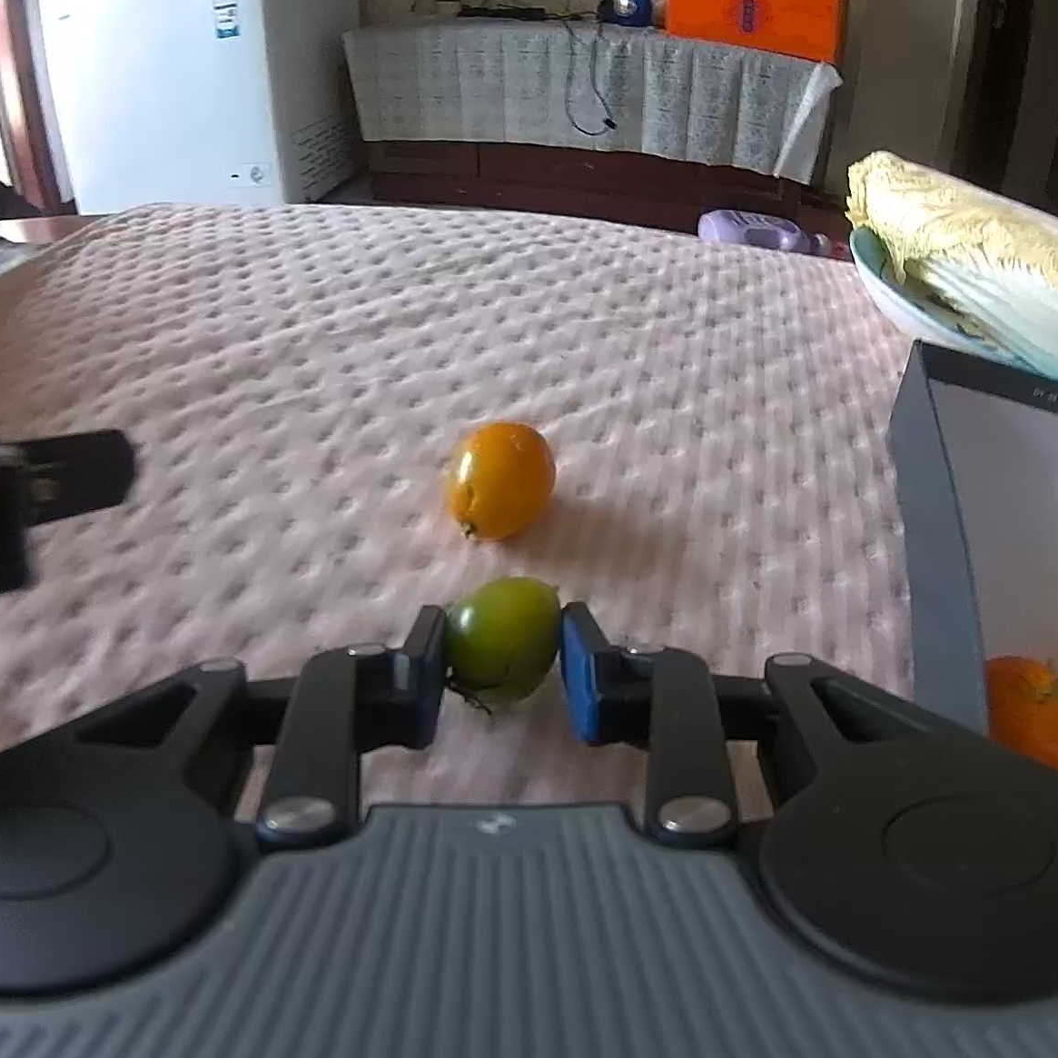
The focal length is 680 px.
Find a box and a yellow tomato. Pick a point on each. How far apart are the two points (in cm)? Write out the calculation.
Box: pixel (934, 534), depth ≈ 17.2 cm
Yellow tomato: pixel (500, 479), depth ≈ 20.0 cm
Difference in the image plane ≈ 13.2 cm
Depth difference = 20.0 − 17.2 = 2.8 cm
Straight-line distance = √(difference in the image plane² + depth difference²) = √(13.2² + 2.8²) = 13.5 cm
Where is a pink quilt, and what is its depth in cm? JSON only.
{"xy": [308, 352], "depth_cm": 29.9}
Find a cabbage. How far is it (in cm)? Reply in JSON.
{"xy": [989, 289], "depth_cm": 28.0}
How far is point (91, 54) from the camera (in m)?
1.394
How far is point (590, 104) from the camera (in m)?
1.459
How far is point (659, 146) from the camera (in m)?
1.482
